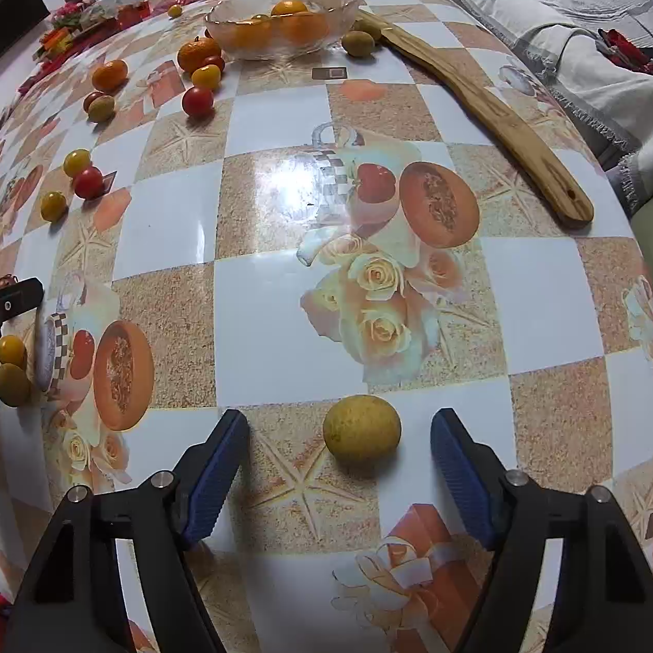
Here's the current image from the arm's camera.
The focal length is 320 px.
Q1. Determine the physical width of the yellow-green lime near x=361, y=430.
a: 0.026 m
b: 0.037 m
A1. a

Q2. Which of the yellow-green lime near x=361, y=430 or the wooden spatula near x=496, y=120 is the shorter distance from the camera?
a: the yellow-green lime
b: the wooden spatula
A2. a

Q3. What is the distance between the wooden spatula near x=496, y=120 and the yellow-green lime near x=361, y=430, measured point to point?
a: 0.189 m
b: 0.300 m
c: 0.477 m
A3. a

